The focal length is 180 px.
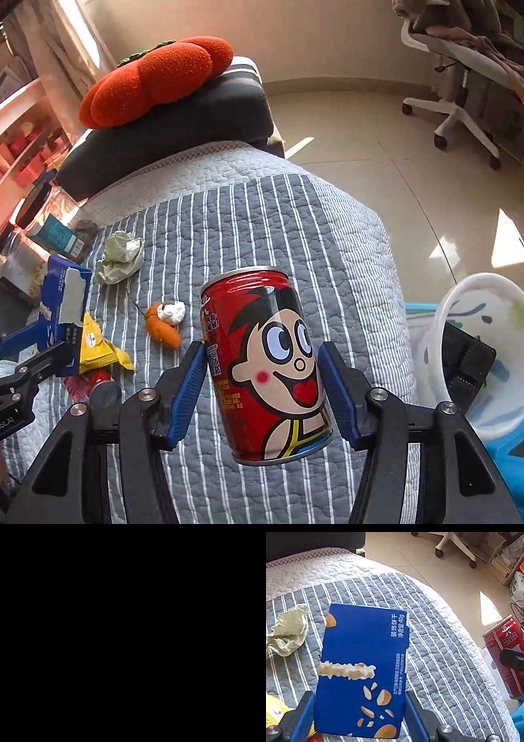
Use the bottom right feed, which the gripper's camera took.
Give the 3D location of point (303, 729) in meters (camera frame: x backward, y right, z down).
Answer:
(-0.072, -0.045, 0.047)

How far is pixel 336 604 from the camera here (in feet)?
0.388

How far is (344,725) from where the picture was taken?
9.8 centimetres

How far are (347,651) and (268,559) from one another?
417 millimetres

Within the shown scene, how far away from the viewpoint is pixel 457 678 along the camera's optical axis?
0.306 m

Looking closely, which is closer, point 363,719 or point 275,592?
point 363,719

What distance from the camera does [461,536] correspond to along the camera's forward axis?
148.1cm

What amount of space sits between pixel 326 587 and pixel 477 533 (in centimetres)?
183.9

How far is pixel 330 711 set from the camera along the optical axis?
0.326ft

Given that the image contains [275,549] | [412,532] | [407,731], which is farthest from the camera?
[412,532]

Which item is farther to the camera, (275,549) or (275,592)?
(275,549)

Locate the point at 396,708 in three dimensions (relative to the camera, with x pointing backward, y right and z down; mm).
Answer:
(-108, 3, 45)

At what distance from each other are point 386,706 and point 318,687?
45 millimetres

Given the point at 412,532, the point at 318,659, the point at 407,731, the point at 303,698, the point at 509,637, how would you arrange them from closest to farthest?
the point at 303,698, the point at 509,637, the point at 407,731, the point at 318,659, the point at 412,532

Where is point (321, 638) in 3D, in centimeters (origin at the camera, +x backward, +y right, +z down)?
(-27.7, -12.1, 0.2)

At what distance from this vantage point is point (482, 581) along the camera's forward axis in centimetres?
116.9

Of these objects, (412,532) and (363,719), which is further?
(412,532)

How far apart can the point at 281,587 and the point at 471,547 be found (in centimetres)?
180.6

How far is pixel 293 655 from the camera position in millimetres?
246

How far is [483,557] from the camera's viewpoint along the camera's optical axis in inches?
58.48

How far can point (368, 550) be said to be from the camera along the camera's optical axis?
3.226 ft

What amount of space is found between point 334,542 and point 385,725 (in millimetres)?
473

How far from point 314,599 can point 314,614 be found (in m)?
0.034
